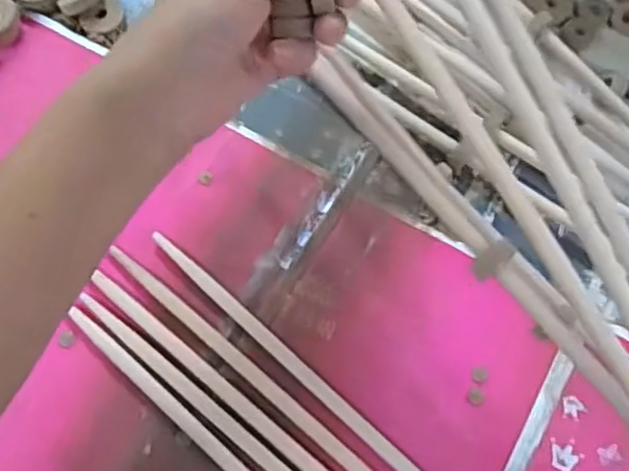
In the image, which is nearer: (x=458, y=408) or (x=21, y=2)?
(x=458, y=408)

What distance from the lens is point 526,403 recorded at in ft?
1.550

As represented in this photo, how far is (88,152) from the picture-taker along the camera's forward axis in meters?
0.308

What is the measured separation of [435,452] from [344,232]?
15.9 centimetres

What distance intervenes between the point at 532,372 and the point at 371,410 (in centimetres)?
10.9

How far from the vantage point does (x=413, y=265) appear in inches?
19.91

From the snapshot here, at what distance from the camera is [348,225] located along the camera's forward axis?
0.513 metres

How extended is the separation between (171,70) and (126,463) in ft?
0.862

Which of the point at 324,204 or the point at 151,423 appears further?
the point at 324,204

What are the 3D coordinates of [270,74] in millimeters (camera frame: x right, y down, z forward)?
(-23, -84, 374)

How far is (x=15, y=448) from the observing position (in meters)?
0.451

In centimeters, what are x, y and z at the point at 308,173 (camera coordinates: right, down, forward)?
(-0.4, -4.5, 52.5)

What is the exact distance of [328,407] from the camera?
47.0cm

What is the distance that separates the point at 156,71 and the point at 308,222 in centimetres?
22.2

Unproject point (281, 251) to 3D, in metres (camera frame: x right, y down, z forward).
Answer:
(-0.023, 0.011, 0.502)

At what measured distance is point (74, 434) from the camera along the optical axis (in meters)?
0.455

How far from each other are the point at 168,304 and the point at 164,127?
0.187 meters

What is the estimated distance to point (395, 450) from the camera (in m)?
0.462

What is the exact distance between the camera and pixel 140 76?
0.304 m
